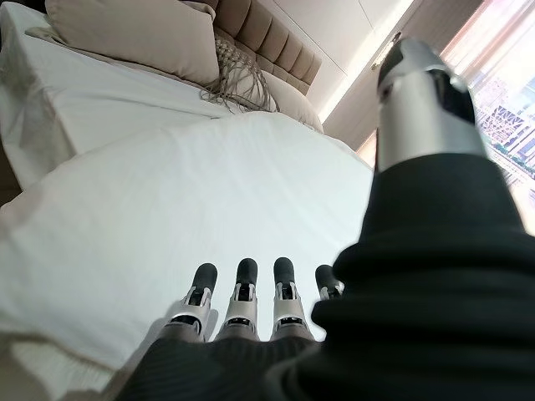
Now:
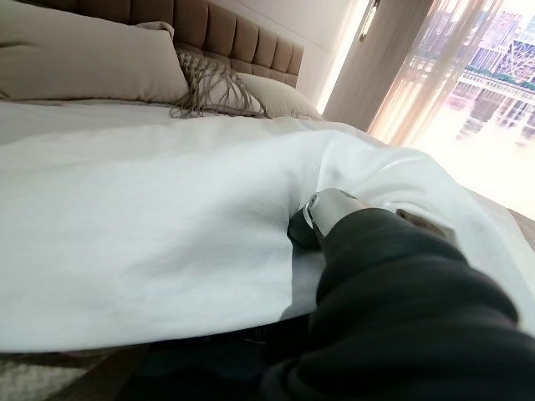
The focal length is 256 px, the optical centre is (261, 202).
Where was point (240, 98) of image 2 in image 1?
[261, 95]
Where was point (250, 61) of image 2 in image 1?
[273, 61]
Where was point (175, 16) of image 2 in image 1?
[220, 2]
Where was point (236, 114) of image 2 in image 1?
[254, 109]
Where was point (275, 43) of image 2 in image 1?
[299, 50]
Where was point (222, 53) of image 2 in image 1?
[251, 47]
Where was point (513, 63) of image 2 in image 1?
[494, 125]
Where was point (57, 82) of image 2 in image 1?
[113, 41]
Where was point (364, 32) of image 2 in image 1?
[377, 63]
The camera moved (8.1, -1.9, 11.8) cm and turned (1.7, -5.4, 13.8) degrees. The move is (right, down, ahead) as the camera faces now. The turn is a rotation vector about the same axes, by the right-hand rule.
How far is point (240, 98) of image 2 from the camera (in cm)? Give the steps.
Match in image 1: (261, 95)
Lens distortion: small
Corrected for the turn = (261, 95) rotated by (-1.7, 5.4, -13.8) degrees = (260, 104)
Shift in x = 260 - 240 = 20 px
Pixels from centre = 260 - 261 = -1 px
Depth = (focal length * move right - pixels from centre * move ahead) / shift = (256 * 8.1 - (-1) * 11.8) / 20 = (2073.6 - (-11.8)) / 20 = 2085.4 / 20 = 104.3 cm
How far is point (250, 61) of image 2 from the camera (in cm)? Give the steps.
Match in image 1: (273, 61)
Lens distortion: small
Corrected for the turn = (273, 61) rotated by (-1.7, 5.4, -13.8) degrees = (264, 69)
Shift in x = 264 - 250 = 14 px
Pixels from centre = 264 - 261 = 3 px
Depth = (focal length * move right - pixels from centre * move ahead) / shift = (256 * 8.1 - 3 * 11.8) / 14 = (2073.6 - 35.4) / 14 = 2038.2 / 14 = 145.6 cm
